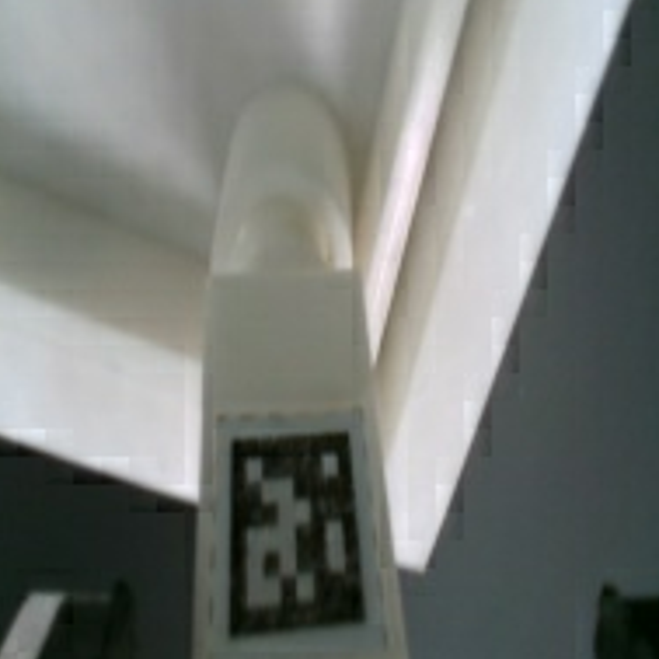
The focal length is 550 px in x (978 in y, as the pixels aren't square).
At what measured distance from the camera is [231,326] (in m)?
0.099

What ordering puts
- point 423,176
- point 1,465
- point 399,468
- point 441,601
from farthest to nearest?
point 441,601 > point 1,465 > point 399,468 > point 423,176

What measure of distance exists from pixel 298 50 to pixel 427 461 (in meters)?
0.068

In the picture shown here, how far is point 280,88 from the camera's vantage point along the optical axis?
13.5cm

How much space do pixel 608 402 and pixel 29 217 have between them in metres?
0.172

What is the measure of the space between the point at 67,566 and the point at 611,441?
0.188m

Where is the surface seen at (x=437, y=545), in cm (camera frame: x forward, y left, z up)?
(19.7, -3.9, -4.4)

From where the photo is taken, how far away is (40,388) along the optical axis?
13.3 centimetres

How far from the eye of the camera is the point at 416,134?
0.114m

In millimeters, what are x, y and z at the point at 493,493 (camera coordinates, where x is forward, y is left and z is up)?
(189, -56, -32)

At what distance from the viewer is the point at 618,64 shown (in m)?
0.141

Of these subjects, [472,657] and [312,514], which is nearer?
[312,514]

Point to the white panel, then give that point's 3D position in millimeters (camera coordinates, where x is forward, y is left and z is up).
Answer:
[109,165], at (142, 56, 24)

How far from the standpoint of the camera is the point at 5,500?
184mm

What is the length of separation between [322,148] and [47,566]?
13.9 cm

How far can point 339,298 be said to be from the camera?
10.3 cm

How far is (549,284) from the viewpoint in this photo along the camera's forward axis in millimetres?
163

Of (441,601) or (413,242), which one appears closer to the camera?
(413,242)

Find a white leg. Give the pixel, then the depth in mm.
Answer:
[291, 374], 95 mm
